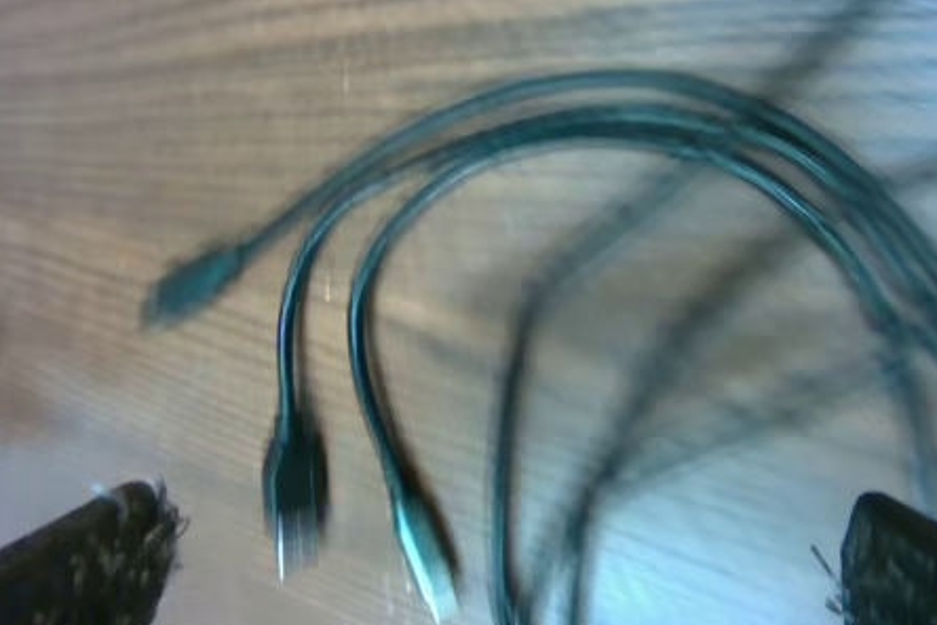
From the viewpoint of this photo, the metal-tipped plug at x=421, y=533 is 17.5 centimeters away.
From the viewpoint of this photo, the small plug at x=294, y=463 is 18.8 centimeters away.
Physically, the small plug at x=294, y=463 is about 4.3 centimeters in length.
